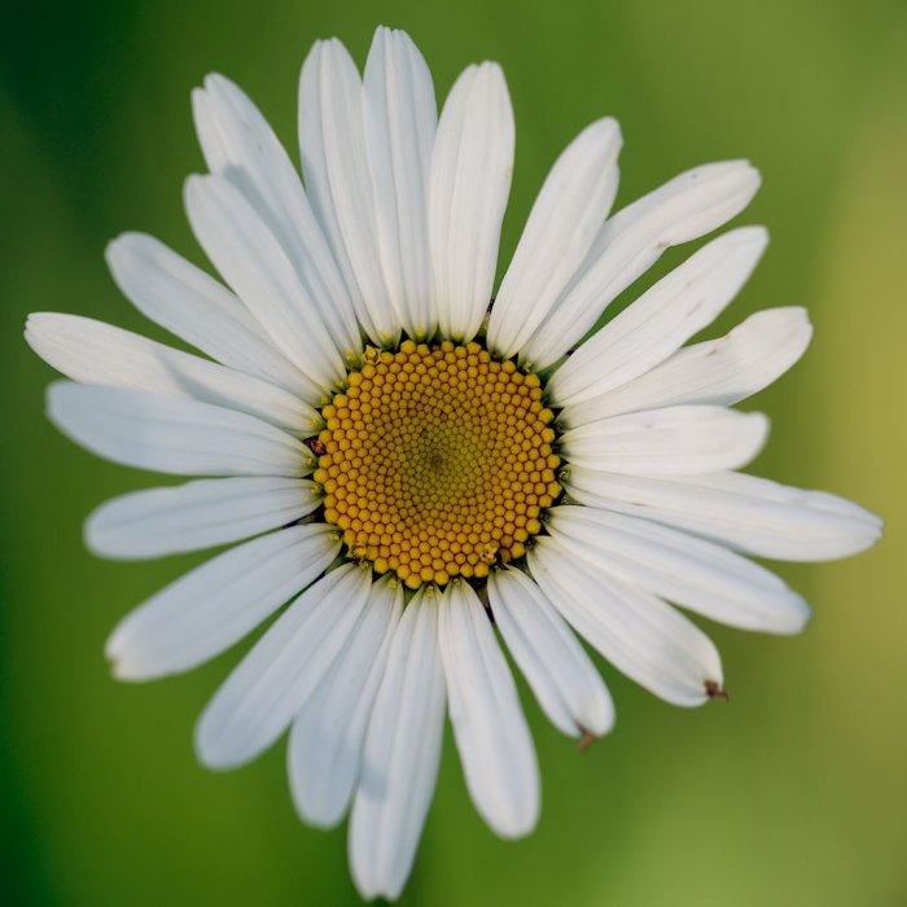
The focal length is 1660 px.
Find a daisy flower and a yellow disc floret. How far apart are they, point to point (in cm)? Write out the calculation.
Daisy flower: pixel (434, 443), depth ≈ 10.5 cm
Yellow disc floret: pixel (436, 463), depth ≈ 10.5 cm
Gap across the image ≈ 0.1 cm
Depth gap = 10.5 − 10.5 = 0.0 cm
Total distance = √(gap across the image² + depth gap²) = √(0.1² + 0.0²) = 0.1 cm
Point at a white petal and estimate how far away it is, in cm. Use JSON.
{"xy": [736, 512], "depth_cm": 9.7}
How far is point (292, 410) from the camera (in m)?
0.103
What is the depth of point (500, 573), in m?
0.104
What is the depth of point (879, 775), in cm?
12.9
